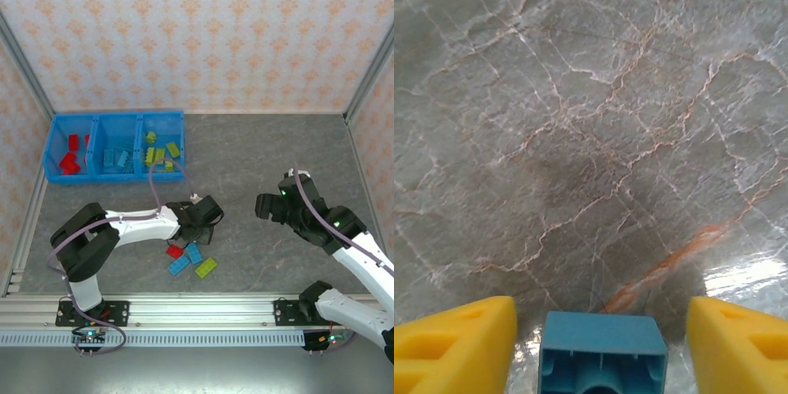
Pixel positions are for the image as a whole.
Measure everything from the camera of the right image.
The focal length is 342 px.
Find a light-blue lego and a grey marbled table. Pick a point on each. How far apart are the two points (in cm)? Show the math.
Light-blue lego: at (600, 352), depth ≈ 8.5 cm
Grey marbled table: at (583, 134), depth ≈ 10.2 cm
Gap across the image ≈ 5.7 cm
Depth gap = 10.2 − 8.5 = 1.7 cm
Total distance = √(gap across the image² + depth gap²) = √(5.7² + 1.7²) = 5.9 cm
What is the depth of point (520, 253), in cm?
10.4
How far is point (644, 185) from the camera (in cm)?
10.4
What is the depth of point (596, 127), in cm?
10.2
